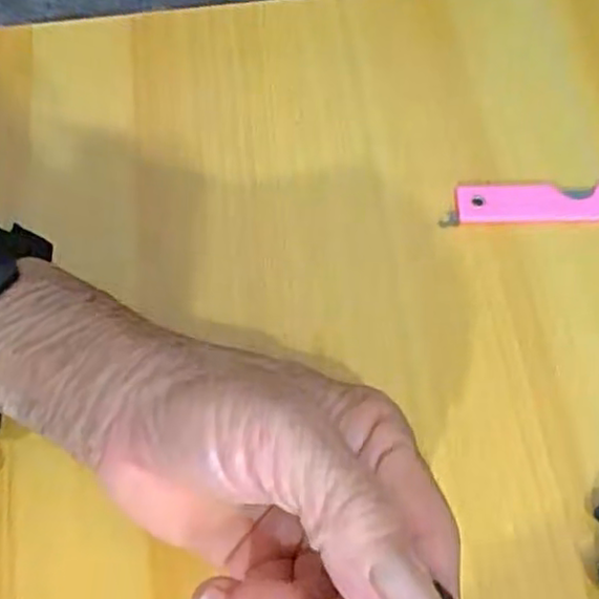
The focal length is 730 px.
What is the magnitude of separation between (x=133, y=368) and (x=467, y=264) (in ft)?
0.490

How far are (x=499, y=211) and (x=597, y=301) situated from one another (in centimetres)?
5.3

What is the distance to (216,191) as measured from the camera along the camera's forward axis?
31.8cm

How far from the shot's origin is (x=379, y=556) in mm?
165

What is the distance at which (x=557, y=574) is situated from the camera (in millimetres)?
243

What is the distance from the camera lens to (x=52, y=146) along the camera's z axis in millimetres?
330

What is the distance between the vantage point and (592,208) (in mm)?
304

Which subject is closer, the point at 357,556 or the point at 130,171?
the point at 357,556

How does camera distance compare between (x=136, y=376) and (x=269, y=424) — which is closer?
(x=269, y=424)

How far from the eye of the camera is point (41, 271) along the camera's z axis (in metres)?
0.238

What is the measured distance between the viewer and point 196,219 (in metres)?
0.313

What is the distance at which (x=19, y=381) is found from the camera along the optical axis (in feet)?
0.749

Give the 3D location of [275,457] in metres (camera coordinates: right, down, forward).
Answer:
(-0.006, 0.038, 0.176)

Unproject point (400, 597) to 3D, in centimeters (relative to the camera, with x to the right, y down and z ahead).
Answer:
(2.2, 6.7, 16.1)

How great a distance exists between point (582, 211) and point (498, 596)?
15.7cm

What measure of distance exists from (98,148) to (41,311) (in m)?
0.125

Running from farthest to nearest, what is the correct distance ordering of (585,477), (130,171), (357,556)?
1. (130,171)
2. (585,477)
3. (357,556)

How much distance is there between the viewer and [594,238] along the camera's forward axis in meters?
0.299

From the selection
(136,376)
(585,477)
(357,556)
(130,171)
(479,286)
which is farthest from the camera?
(130,171)

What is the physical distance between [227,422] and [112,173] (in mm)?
176

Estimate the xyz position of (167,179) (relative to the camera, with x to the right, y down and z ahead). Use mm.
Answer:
(-58, -52, 319)

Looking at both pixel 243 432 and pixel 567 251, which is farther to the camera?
pixel 567 251

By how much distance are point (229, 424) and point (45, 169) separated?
0.647 ft
